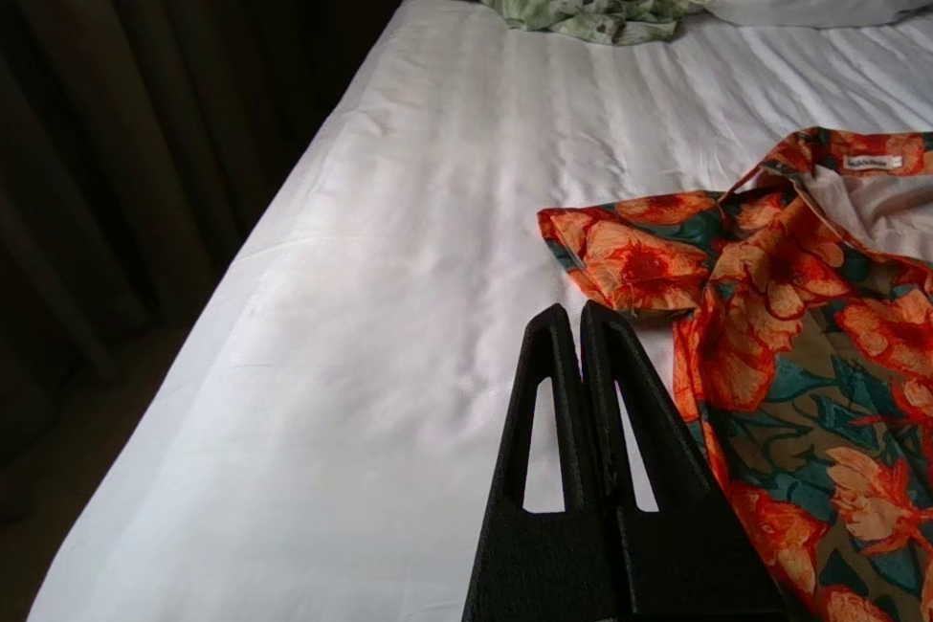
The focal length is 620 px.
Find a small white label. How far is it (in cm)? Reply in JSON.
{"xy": [857, 161], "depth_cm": 65.8}
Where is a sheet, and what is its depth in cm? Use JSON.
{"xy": [266, 553], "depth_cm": 28.3}
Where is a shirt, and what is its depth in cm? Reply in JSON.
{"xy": [891, 290], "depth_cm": 50.2}
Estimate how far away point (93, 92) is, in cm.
106.8
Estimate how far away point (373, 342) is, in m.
0.406
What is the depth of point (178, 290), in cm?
140.3
